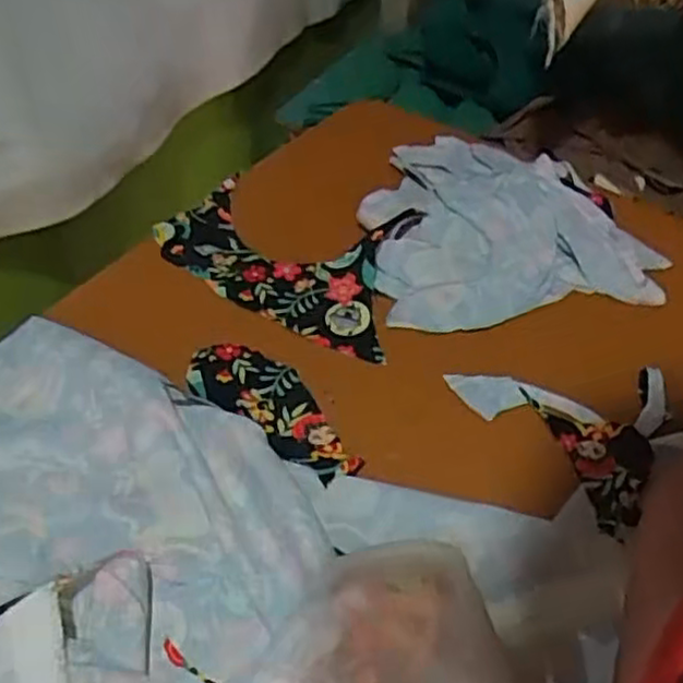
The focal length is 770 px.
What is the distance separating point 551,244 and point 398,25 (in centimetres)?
42.0

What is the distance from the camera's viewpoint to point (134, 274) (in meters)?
0.50

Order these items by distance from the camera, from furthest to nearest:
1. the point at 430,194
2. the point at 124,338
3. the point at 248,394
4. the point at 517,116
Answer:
the point at 517,116
the point at 430,194
the point at 124,338
the point at 248,394

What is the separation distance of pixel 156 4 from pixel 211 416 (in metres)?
0.52

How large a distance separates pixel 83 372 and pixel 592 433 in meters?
0.28

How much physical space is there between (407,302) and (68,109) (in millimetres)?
325

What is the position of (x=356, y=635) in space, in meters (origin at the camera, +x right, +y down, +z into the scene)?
(0.006, 0.117, 0.303)

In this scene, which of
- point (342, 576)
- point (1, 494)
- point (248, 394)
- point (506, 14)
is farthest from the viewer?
point (506, 14)

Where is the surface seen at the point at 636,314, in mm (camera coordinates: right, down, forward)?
(188, -17, 493)

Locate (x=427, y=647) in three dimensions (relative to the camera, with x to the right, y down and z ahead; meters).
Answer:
(0.033, 0.120, 0.299)

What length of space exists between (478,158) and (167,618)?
15.24 inches

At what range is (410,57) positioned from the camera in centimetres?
81.2

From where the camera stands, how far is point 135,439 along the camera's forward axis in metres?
0.38

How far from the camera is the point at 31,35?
537 millimetres

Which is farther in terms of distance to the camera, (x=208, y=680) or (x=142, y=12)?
(x=142, y=12)

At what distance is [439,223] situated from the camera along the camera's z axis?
1.680 ft

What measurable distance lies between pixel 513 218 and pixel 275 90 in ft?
1.30

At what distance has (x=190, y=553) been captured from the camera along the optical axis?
0.37 m

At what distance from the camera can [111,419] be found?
388 millimetres

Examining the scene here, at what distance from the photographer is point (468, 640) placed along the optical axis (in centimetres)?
29.7

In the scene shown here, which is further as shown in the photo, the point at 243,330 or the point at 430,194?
the point at 430,194

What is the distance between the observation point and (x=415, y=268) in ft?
1.63
